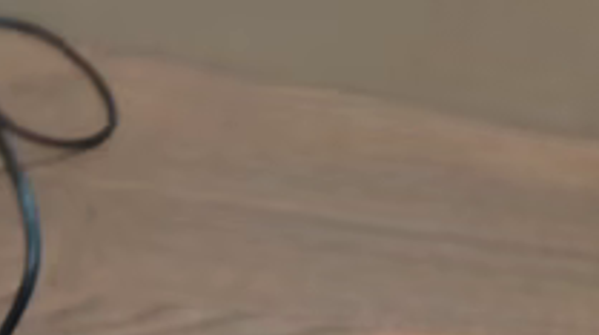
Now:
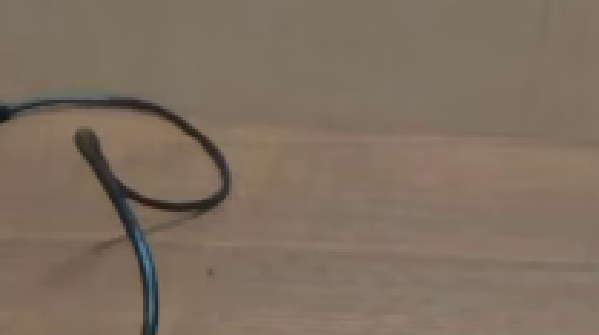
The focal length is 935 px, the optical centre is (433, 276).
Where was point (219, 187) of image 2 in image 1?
[104, 125]
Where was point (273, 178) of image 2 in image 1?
[159, 120]
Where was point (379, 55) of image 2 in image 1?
[275, 6]
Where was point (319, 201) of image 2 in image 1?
[203, 149]
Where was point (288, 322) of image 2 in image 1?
[163, 270]
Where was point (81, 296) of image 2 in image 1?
out of view
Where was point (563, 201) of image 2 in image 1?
[437, 170]
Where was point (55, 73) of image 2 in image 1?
out of view
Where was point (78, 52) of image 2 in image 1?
out of view
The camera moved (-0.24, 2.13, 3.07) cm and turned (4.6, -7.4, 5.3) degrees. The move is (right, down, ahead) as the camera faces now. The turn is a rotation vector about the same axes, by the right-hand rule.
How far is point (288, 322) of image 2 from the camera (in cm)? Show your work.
Match in image 1: (163, 270)
Lens distortion: small
With the camera's turn undone = (163, 270) rotated by (-4.6, 7.4, -5.3) degrees = (293, 363)
Parallax in y = 363 − 322 = 41 px
Pixels from centre = 363 − 276 = 87 px
Depth = (focal length × move down − pixels from centre × move ahead) / parallax = (935 × 2.13 − 87 × 3.07) / 41 = (1991.55 − 267.09) / 41 = 1724.46 / 41 = 42.1 cm
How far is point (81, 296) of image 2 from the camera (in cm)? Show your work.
Match in image 1: out of view, so can't triangulate
Estimated depth ≈ 41.8 cm
